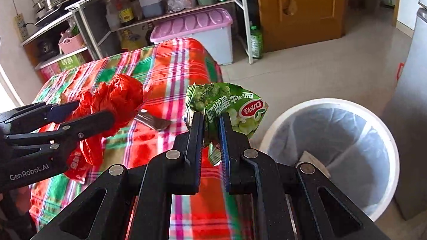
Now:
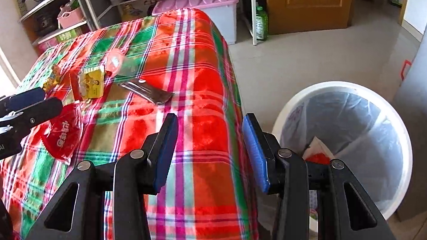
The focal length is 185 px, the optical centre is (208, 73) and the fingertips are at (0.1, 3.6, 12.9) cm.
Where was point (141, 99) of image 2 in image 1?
[143, 126]
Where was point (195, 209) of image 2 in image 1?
[191, 215]
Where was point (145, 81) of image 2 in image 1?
[146, 110]
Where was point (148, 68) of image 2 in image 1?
[148, 98]
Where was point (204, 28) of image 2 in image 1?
[197, 58]
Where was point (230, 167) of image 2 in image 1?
[220, 181]
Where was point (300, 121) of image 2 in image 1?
[288, 138]
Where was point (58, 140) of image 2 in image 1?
[71, 163]
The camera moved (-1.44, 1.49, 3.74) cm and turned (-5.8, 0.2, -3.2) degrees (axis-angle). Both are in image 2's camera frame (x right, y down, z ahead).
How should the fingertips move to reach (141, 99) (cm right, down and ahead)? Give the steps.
Match in image 1: (143, 126)
Lens distortion: small
Without the rotation = (143, 126) rotated by (5.8, -0.2, 3.2) degrees = (141, 103)
Shift in y = 103 - 99 = 4 px, too small to triangulate
Depth by eye ≈ 22.8 cm
Right of the camera ≈ -8.8 cm
Down from the camera ≈ 3.4 cm
Offset = (right, down, depth) - fingertips = (-8.8, 3.4, 22.8) - (0.1, 3.6, 12.9) = (-8.9, -0.2, 9.9) cm
Between the fingers? no
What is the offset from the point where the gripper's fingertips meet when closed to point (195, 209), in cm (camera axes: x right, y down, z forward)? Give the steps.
Match in image 1: (191, 215)
Lens distortion: too large to triangulate
Depth by eye ≈ 12.3 cm
Right of the camera ≈ -1.1 cm
Down from the camera ≈ 11.4 cm
Offset = (right, down, depth) - fingertips = (-1.1, 11.4, 12.3) - (0.1, 3.6, 12.9) = (-1.2, 7.8, -0.6) cm
Between the fingers? no
